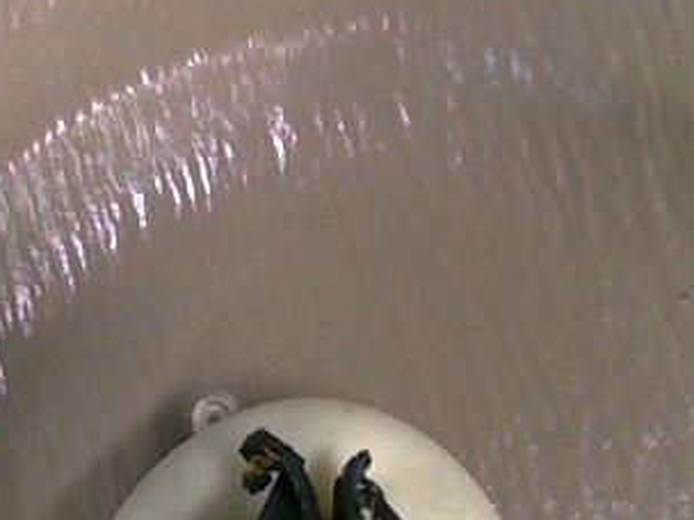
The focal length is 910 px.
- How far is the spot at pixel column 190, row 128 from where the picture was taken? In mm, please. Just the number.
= 154
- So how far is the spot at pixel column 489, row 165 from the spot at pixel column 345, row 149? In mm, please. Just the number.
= 23
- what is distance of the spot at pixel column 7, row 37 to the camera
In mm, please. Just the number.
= 145
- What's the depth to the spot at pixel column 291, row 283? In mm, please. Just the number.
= 151
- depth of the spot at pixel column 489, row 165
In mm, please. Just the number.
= 152
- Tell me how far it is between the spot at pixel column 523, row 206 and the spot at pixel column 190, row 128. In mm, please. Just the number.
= 56
